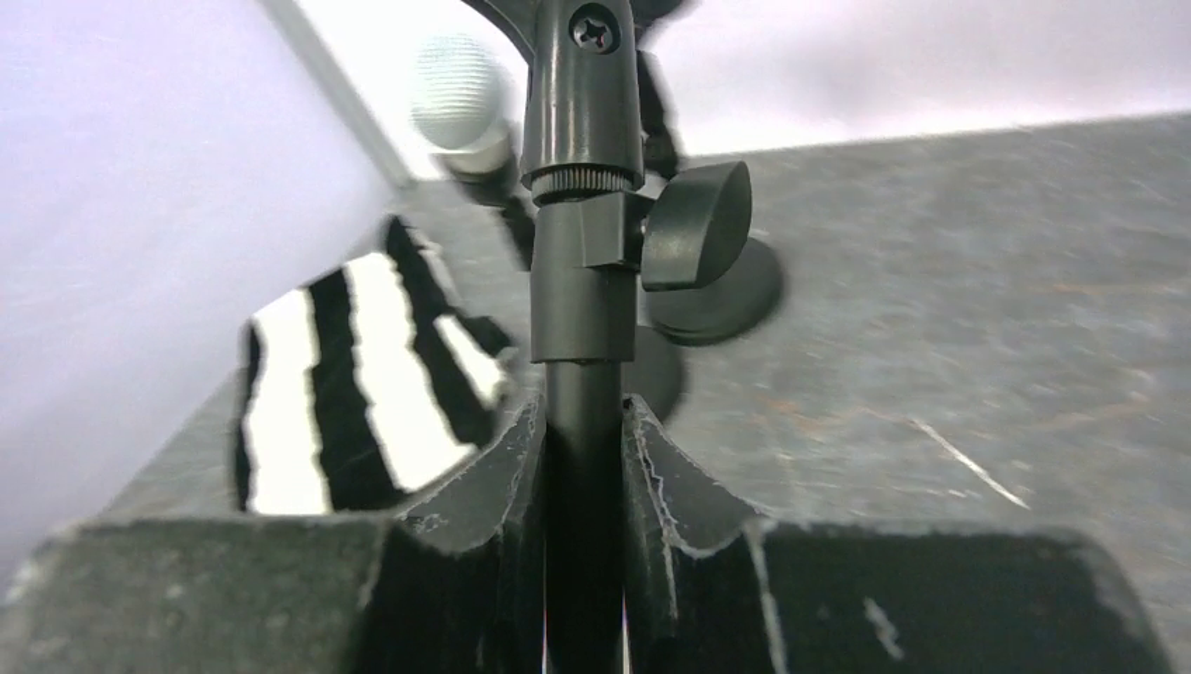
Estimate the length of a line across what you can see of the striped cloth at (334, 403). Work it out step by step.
Physical span ~ 23.9 cm
Endpoints: (233, 475), (464, 313)
Span in pixels = sqrt((464 - 233)**2 + (475 - 313)**2) = 282 px
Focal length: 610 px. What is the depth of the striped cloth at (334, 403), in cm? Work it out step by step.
Depth = focal length * physical span / span in pixels = 610 * 23.9 / 282 = 51.7 cm
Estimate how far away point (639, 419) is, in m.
0.12
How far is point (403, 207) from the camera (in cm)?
85.7
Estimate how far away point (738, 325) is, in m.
0.43
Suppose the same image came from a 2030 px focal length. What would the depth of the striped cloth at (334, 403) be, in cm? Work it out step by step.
Depth = focal length * physical span / span in pixels = 2030 * 23.9 / 282 = 172.0 cm
